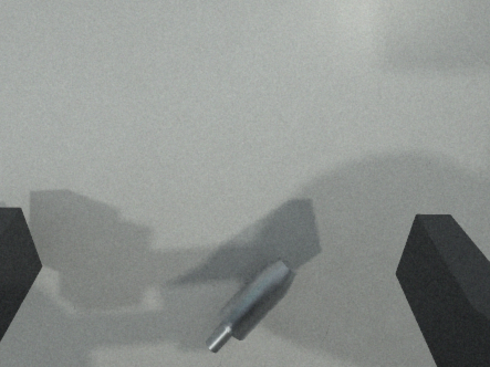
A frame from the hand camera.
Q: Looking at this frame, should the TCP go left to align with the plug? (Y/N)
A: N
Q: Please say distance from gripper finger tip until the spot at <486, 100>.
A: The separation between the fingertips and the spot at <486, 100> measures 10.8 cm.
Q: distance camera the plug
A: From the viewpoint of this photo, the plug is 12.7 cm away.
